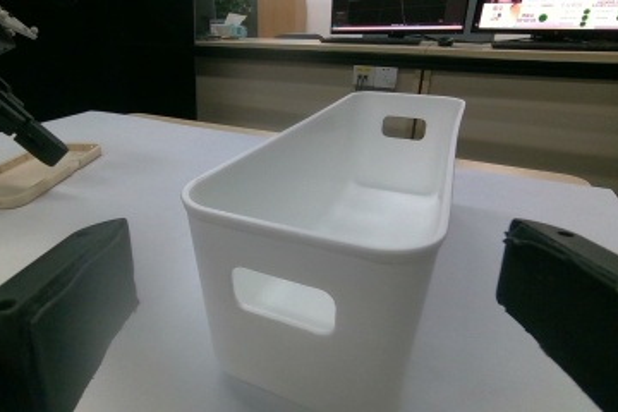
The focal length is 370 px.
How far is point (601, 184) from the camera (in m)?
1.298
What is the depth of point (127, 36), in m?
1.490
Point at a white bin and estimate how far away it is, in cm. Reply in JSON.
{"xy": [318, 215], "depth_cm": 31.1}
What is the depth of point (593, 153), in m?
1.273
